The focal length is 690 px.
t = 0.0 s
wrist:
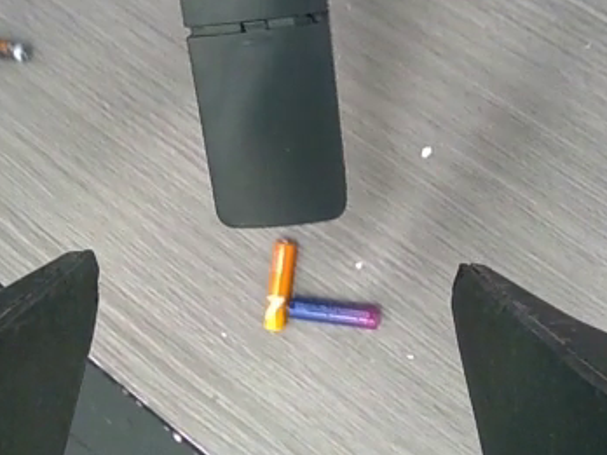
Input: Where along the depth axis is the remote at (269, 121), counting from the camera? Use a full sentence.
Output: Along the camera's viewing axis, the remote at (269, 121) is 17.9 cm out.
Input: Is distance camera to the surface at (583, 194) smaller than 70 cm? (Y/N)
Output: Y
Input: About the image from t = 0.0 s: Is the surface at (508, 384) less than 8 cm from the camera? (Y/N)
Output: N
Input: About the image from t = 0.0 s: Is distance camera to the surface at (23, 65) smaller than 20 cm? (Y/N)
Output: N
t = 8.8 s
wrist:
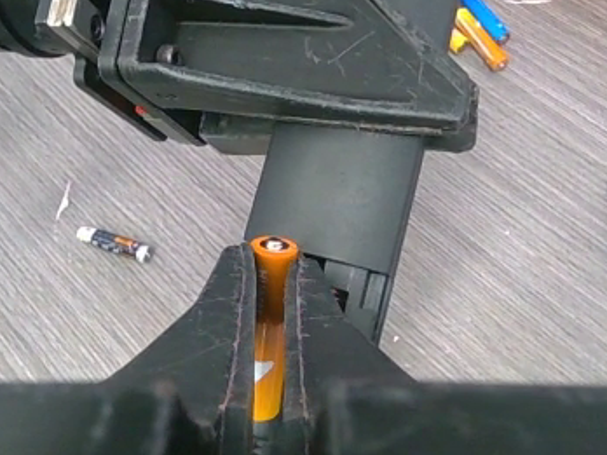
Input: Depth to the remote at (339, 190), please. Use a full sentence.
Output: In this image, the depth of the remote at (339, 190) is roughly 16.3 cm.
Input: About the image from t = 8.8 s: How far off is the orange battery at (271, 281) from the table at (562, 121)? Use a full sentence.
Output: Taking depth into account, the table at (562, 121) and the orange battery at (271, 281) are 27.6 cm apart.
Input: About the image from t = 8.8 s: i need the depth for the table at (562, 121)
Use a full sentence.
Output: Seen from the camera, the table at (562, 121) lies at a depth of 36.3 cm.
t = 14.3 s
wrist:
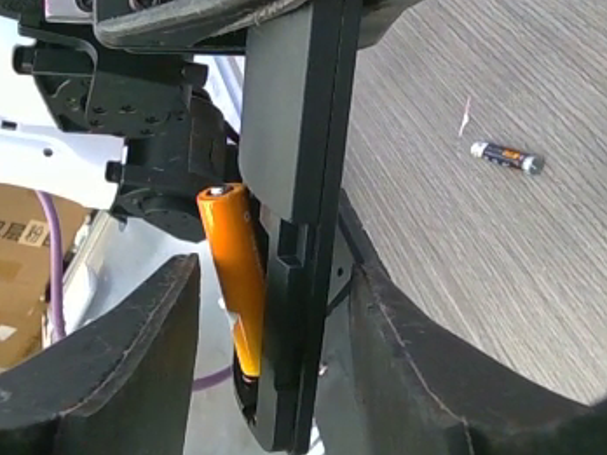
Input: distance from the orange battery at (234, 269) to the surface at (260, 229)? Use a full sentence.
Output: The segment joining the orange battery at (234, 269) and the surface at (260, 229) has a length of 1.0 cm.
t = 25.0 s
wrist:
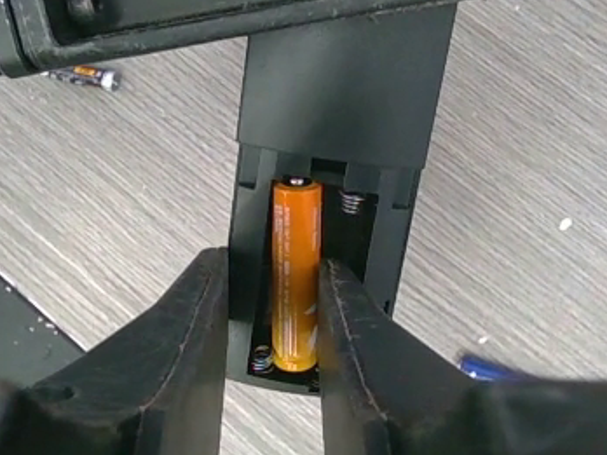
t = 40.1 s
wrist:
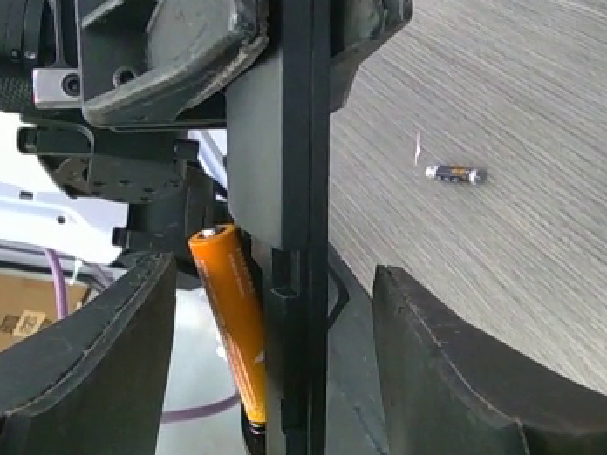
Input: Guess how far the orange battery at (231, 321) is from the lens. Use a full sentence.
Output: The orange battery at (231, 321) lies at roughly 14.0 cm from the camera.
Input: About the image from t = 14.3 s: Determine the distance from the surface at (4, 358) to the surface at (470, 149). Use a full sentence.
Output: Measured point to point, the surface at (4, 358) and the surface at (470, 149) are 326.9 cm apart.
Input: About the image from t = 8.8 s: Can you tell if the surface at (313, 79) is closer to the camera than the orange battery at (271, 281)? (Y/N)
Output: N
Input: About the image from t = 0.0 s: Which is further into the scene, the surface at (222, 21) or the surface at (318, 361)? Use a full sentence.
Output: Comparing how far the surface at (222, 21) and the surface at (318, 361) are from the camera, the farther is the surface at (318, 361).
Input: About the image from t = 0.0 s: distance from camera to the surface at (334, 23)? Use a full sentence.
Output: From the lens, the surface at (334, 23) is about 32.0 cm away.
